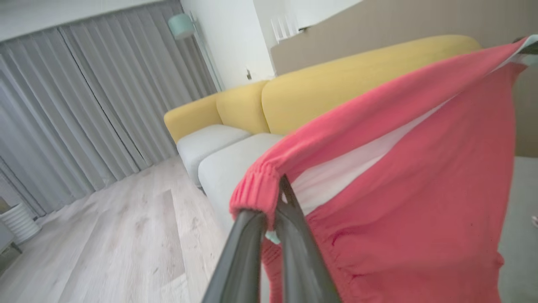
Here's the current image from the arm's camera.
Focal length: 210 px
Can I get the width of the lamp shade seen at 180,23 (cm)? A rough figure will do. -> I'd put it at 28 centimetres.
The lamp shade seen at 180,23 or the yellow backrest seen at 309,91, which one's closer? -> The yellow backrest is the nearer one.
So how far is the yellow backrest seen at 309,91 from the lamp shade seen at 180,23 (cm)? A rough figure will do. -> About 233 centimetres.
